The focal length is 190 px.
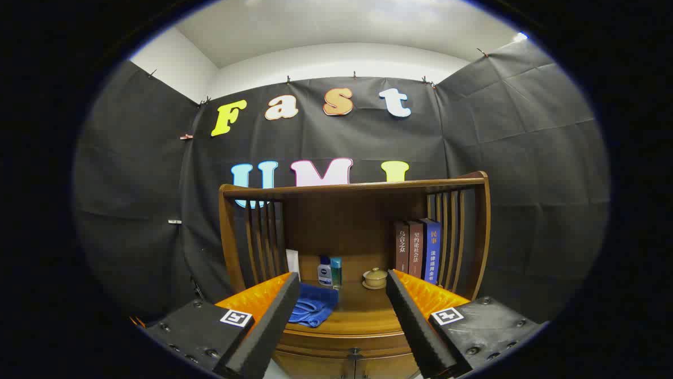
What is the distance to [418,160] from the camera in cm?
101.9

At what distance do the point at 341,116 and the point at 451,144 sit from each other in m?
0.746

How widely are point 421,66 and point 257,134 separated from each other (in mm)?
1613

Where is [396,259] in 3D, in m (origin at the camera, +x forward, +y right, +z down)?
(0.472, 0.168, 0.225)

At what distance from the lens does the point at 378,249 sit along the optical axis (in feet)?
2.062

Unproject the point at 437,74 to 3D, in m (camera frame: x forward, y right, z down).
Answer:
(1.193, 0.920, -1.249)

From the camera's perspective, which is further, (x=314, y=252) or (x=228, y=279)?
(x=228, y=279)

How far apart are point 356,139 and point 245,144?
2.348 feet

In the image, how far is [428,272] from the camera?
42.5 centimetres

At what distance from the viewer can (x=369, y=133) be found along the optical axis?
107.3cm

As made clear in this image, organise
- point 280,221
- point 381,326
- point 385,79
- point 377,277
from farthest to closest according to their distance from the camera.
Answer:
point 385,79 → point 280,221 → point 377,277 → point 381,326

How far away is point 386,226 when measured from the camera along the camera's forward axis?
2.086ft

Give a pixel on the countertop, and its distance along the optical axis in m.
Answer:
(367, 314), 0.376 m

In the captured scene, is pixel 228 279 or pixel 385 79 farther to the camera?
pixel 385 79

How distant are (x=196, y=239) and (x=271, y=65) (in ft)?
5.985

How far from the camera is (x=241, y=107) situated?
115.3 cm

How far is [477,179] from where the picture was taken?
0.282 m

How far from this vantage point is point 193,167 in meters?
1.074
